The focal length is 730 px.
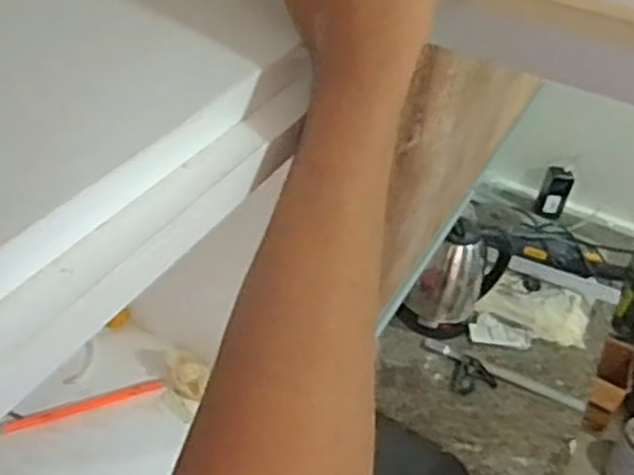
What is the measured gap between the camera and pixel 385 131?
0.947 ft

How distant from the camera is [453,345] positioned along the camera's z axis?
1.680m

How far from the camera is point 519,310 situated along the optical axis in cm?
175.3

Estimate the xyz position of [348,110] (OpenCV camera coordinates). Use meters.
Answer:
(0.011, -0.049, 0.282)

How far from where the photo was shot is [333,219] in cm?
28.0

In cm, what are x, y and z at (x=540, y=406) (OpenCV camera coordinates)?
(43.0, 33.0, 160.4)

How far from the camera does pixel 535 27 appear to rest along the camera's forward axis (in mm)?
368

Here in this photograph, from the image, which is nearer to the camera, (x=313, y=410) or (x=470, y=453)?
(x=313, y=410)

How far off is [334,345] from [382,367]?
1.370 m

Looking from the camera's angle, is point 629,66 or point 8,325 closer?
point 8,325

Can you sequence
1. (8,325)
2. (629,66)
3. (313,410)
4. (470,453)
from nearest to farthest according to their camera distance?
(8,325) < (313,410) < (629,66) < (470,453)

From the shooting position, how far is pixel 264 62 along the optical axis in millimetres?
310

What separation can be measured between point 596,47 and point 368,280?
16.7 cm

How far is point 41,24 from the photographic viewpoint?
1.053 ft

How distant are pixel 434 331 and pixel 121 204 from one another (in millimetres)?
1466

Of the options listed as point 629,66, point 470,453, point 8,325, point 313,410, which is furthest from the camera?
point 470,453

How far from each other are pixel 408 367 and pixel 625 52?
4.390 feet

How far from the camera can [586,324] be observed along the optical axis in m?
1.774

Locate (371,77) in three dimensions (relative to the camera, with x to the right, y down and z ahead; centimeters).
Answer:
(1.9, -6.2, 28.2)

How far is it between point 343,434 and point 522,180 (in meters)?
1.921

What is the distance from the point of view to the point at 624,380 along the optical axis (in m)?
2.743

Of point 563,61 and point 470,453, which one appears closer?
point 563,61

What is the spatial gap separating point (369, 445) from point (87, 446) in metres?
0.345
